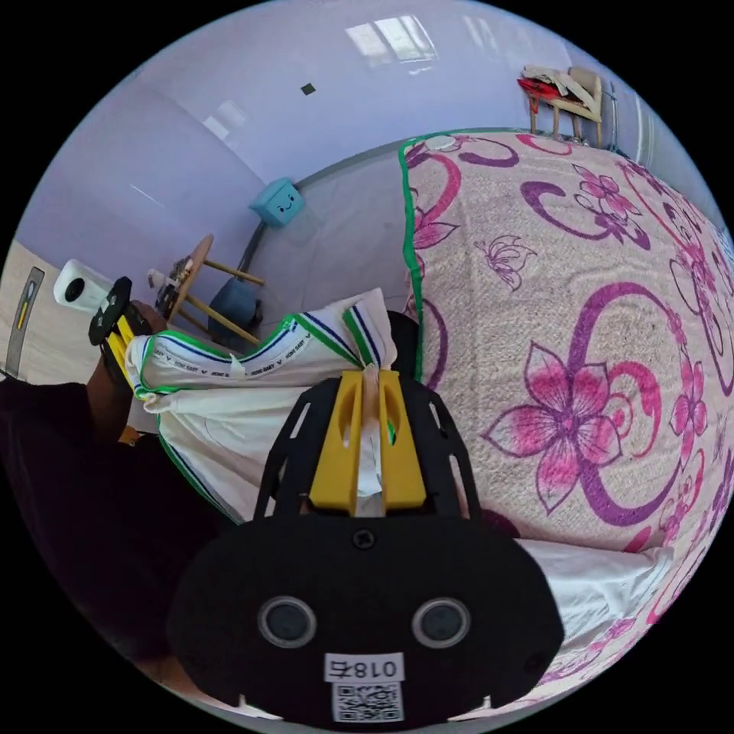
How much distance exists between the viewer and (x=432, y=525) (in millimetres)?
46

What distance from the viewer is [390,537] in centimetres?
4.5

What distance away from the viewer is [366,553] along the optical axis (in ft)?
0.135

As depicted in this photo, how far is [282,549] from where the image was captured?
0.133 feet

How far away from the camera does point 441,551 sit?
0.133 ft

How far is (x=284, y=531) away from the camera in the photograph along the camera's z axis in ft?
0.147

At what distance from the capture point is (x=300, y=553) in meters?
0.040
